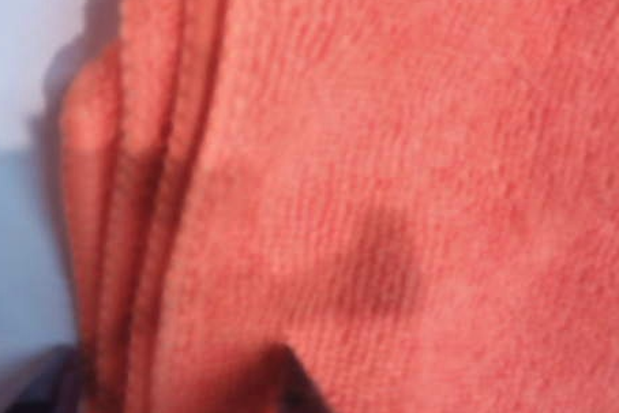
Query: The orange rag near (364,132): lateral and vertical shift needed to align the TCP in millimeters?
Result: 29 mm right, 31 mm up
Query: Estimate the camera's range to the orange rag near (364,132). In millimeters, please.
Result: 97 mm
